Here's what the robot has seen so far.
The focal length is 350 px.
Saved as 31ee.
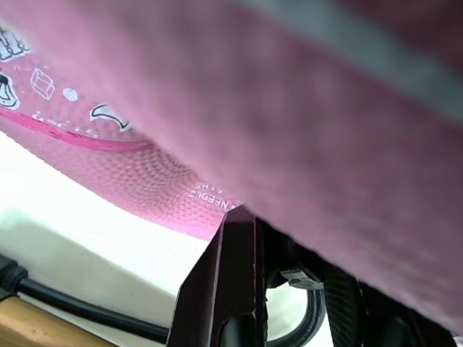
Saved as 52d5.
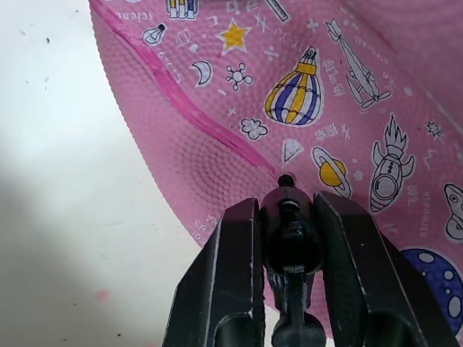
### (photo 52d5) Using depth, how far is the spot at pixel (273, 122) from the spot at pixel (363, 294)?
My estimate is 7.0 centimetres.

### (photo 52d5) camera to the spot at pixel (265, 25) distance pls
11.7 centimetres from the camera.

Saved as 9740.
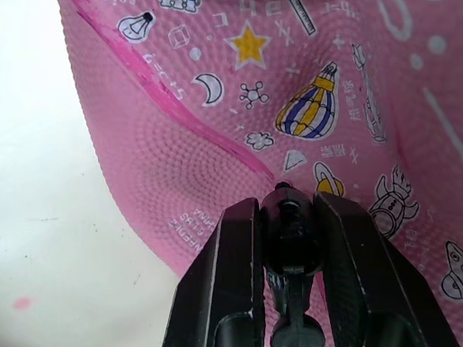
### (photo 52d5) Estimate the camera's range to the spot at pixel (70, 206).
19.5 centimetres.

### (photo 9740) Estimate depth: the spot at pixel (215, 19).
It's 8.7 centimetres away.

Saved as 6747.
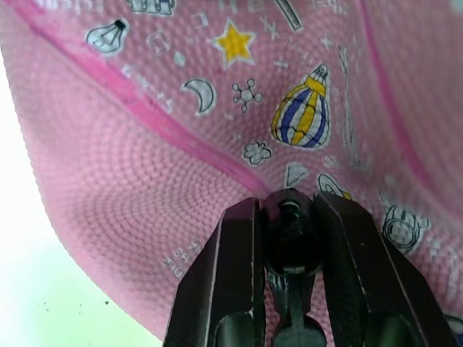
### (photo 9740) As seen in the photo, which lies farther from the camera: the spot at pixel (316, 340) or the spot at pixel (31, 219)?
The spot at pixel (31, 219) is further.

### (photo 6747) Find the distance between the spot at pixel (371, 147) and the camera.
Depth: 7.8 centimetres.

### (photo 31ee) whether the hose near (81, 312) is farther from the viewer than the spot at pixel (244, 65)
Yep.

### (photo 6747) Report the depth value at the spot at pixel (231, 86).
Maybe 8.2 centimetres.

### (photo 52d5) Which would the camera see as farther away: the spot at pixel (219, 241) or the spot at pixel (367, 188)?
The spot at pixel (367, 188) is deeper.

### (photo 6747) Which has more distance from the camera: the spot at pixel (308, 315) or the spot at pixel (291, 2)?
the spot at pixel (308, 315)

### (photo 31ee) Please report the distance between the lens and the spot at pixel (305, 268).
Roughly 8.0 centimetres.

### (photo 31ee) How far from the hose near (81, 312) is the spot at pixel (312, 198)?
Straight line: 15.9 centimetres.

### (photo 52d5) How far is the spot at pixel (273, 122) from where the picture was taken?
Estimated at 11.8 centimetres.

